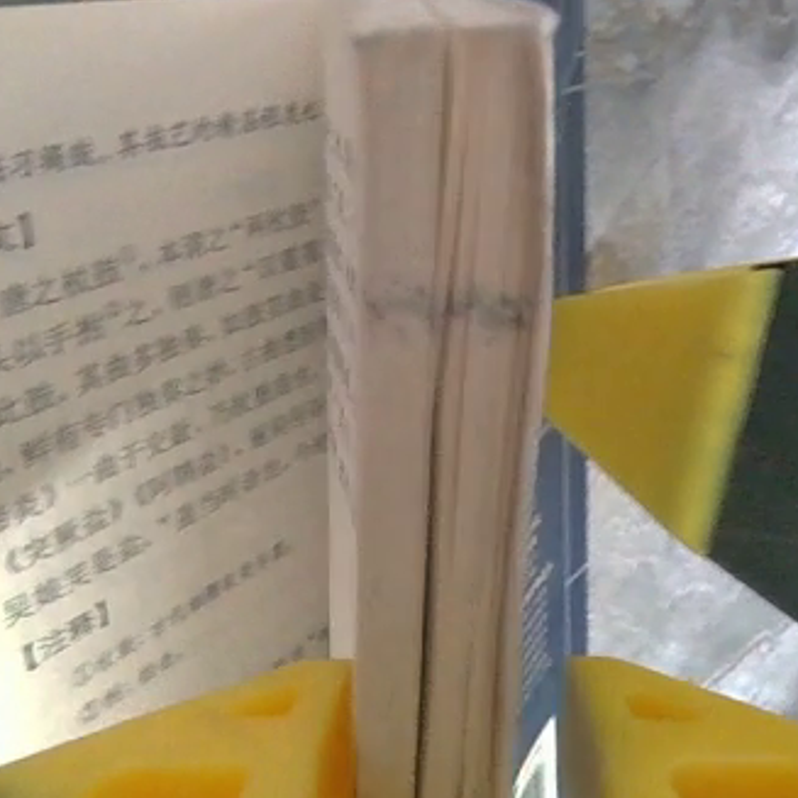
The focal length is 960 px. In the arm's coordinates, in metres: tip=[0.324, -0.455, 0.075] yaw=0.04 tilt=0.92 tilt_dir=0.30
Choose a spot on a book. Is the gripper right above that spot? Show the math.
Book: at (13, 245)
Where the gripper would land: (129, 550)
Offset right in the image: about -0.011 m
Offset up in the image: about 0.041 m
Image right, in the arm's axes = (cos(yaw), sin(yaw)) = (cos(0.04), sin(0.04)) = (0.999, 0.040)
Image up, in the arm's axes = (-sin(yaw), cos(yaw)) = (-0.040, 0.999)
Move = offset right * image right + offset up * image up = -0.011 * (0.999, 0.040) + 0.041 * (-0.040, 0.999) = (-0.013, 0.041) m
Goal = tip + move = (0.324, -0.455) + (-0.013, 0.041) = (0.311, -0.414) m
Distance to move = sqrt((-0.013)^2 + 0.041^2) = 0.043 m
Lined up (within 0.02 m)? 0.043 >= 0.02, so no
